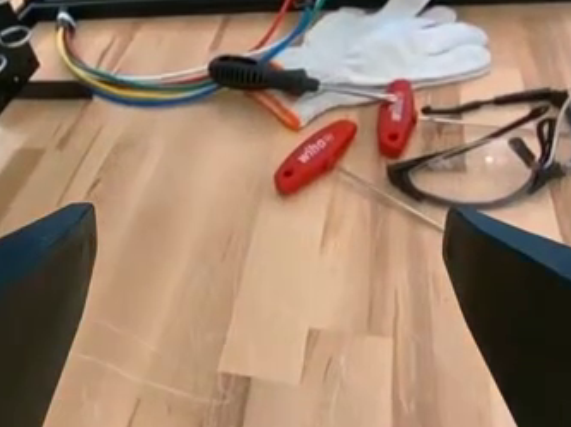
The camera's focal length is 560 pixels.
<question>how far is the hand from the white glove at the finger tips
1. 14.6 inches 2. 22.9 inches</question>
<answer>1. 14.6 inches</answer>
